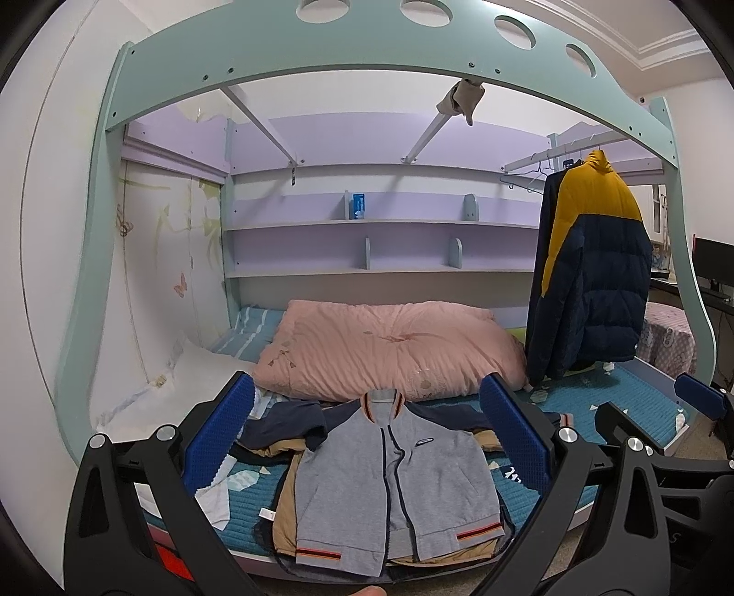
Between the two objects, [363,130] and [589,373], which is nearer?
[589,373]

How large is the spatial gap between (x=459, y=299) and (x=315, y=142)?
44.38 inches

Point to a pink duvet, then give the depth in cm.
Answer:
(390, 349), 94.8 cm

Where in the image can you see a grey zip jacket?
[390,477]

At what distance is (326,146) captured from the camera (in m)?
1.287

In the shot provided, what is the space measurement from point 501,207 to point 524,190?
23.0 cm

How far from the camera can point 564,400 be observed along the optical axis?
0.813m

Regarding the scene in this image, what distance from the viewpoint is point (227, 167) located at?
48.77 inches

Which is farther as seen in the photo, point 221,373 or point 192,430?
point 221,373

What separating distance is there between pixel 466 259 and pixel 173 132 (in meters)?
1.488

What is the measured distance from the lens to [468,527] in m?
0.398

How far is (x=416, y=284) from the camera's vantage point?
57.07 inches

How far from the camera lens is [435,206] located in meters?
1.401

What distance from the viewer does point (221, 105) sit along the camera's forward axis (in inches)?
41.75

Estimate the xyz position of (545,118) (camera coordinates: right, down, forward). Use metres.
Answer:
(1.144, -1.143, 1.284)

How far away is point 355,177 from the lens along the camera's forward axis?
137.0 centimetres

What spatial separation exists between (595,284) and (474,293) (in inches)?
30.26

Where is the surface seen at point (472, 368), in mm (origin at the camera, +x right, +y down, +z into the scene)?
(346, 240, 868)

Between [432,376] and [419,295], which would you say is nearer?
[432,376]
